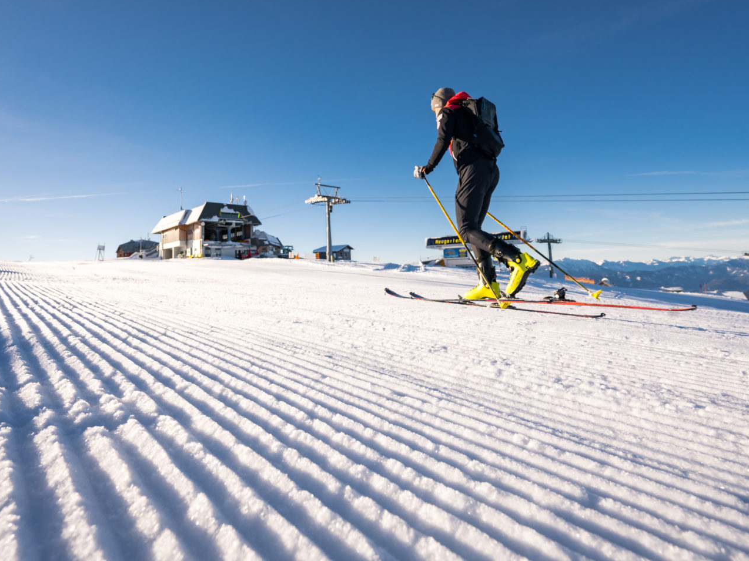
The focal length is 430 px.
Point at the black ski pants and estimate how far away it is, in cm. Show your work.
Pixel: (475, 204)
Edge pixels: (477, 160), (477, 257)
Apparent size = 257 - 160 = 97 px
Physical size ≈ 76.3 cm
Distance = focal length · physical size / apparent size = 430 · 76.3 / 97 = 338.2 cm
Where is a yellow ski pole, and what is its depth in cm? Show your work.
Pixel: (461, 239)
Edge pixels: (424, 177), (498, 300)
Apparent size = √((498 - 424)² + (300 - 177)²) = 144 px
Physical size ≈ 119.6 cm
Distance = focal length · physical size / apparent size = 430 · 119.6 / 144 = 357.1 cm
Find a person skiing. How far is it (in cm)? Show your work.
Pixel: (475, 195)
Edge pixels: (440, 90), (508, 305)
Apparent size = √((508 - 440)² + (305 - 90)²) = 225 px
Physical size ≈ 177.3 cm
Distance = focal length · physical size / apparent size = 430 · 177.3 / 225 = 338.8 cm
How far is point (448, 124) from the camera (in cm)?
328.5
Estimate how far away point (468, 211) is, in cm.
336.6
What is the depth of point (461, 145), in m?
3.373
